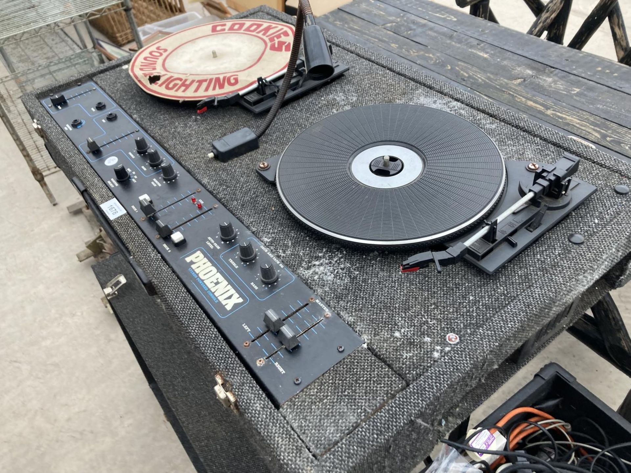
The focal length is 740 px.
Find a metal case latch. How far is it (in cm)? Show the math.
Pixel: (224, 394)
Edges: (214, 375), (235, 412)
Span in pixels = sqrt((235 - 214)**2 + (412 - 375)**2) = 43 px
Actual span ~ 4.5 cm
Distance from the camera = focal length * actual span / span in pixels = 740 * 4.5 / 43 = 77.4 cm
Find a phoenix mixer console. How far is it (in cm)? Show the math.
Pixel: (208, 249)
Edges: (62, 93), (322, 372)
Span in pixels = sqrt((322 - 62)**2 + (372 - 93)**2) = 381 px
Actual span ~ 46.3 cm
Distance from the camera = focal length * actual span / span in pixels = 740 * 46.3 / 381 = 89.9 cm
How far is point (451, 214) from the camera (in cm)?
86.1
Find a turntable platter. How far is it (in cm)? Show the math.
Pixel: (392, 176)
Edges: (276, 178), (505, 174)
Span in pixels = sqrt((505 - 276)**2 + (178 - 174)**2) = 229 px
Actual span ~ 28.5 cm
Distance from the camera = focal length * actual span / span in pixels = 740 * 28.5 / 229 = 92.1 cm
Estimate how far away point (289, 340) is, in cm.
78.5
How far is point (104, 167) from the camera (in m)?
1.047
